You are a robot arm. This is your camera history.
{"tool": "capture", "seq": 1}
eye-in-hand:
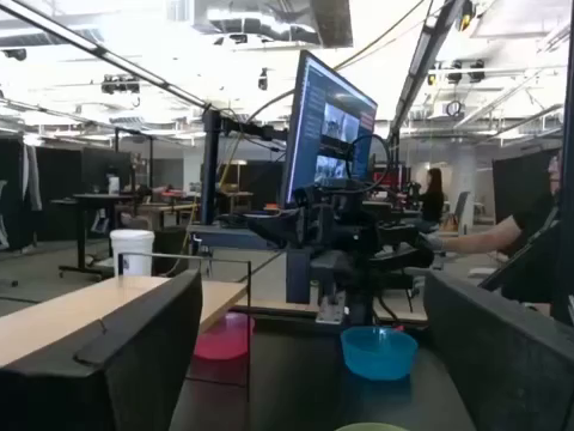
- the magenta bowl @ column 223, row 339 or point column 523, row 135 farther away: Point column 523, row 135.
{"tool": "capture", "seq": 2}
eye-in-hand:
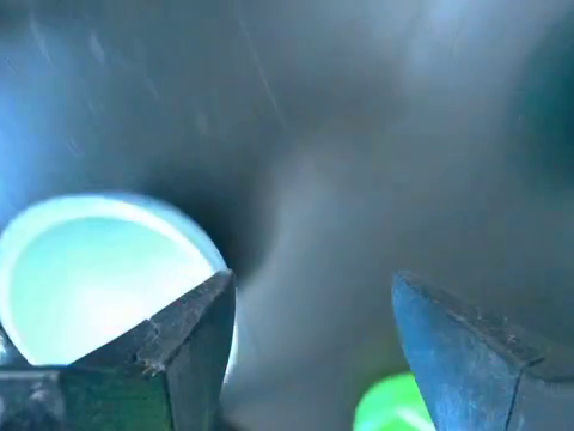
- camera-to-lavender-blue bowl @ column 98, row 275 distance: 294 mm.
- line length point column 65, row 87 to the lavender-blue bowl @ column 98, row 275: 137 mm.
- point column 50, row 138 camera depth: 270 mm.
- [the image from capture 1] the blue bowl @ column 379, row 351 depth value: 631 mm.
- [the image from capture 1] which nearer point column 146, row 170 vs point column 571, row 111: Point column 571, row 111.
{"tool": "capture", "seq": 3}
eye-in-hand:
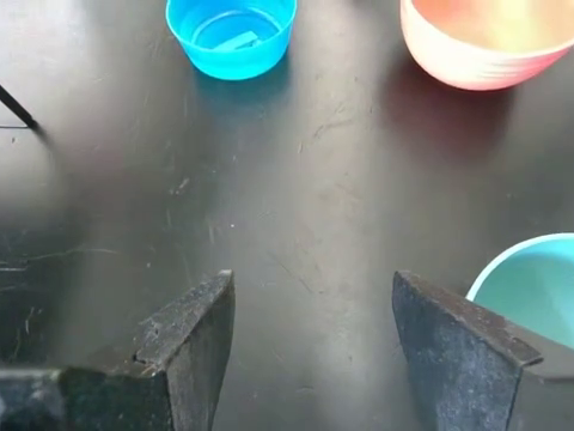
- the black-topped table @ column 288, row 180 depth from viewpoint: 322 mm.
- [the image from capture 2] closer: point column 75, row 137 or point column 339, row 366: Point column 75, row 137.
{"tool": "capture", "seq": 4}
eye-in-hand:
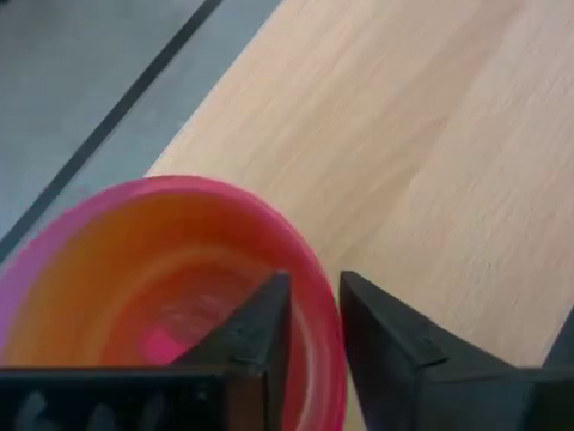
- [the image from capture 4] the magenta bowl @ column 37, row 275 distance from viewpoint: 117 mm.
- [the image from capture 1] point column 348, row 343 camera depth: 625 mm.
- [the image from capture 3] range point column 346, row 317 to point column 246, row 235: 97 mm.
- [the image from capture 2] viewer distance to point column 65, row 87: 256 mm.
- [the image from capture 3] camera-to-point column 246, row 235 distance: 303 mm.
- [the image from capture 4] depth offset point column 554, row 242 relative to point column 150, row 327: 23 mm.
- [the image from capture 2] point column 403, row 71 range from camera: 233 mm.
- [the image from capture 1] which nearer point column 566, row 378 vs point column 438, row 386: Point column 566, row 378.
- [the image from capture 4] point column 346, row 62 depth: 207 mm.
